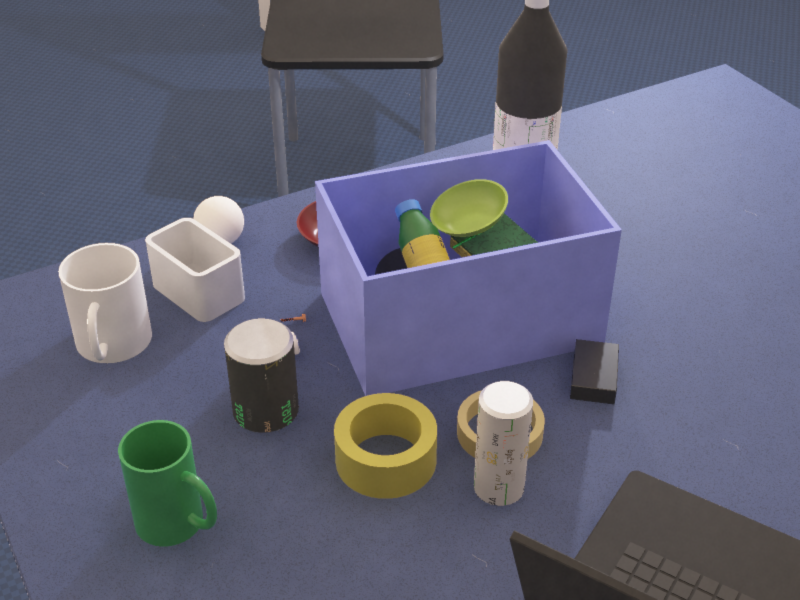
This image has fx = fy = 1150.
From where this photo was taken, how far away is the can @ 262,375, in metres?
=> About 1.21 m
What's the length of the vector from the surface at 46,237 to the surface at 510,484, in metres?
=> About 2.09 m
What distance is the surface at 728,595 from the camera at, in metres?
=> About 1.09 m
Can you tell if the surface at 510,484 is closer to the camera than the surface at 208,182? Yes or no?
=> Yes
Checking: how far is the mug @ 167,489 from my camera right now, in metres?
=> About 1.10 m
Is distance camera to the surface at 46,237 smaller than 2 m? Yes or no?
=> No
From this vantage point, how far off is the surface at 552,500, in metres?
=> About 1.20 m
